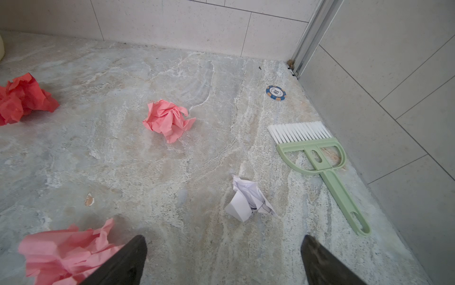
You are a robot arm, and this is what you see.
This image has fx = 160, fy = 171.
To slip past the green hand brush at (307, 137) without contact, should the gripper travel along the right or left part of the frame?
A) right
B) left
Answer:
B
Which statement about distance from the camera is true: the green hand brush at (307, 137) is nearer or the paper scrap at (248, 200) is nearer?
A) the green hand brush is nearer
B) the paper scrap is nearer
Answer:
B
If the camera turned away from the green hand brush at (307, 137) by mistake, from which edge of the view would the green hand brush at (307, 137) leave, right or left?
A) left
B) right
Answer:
B
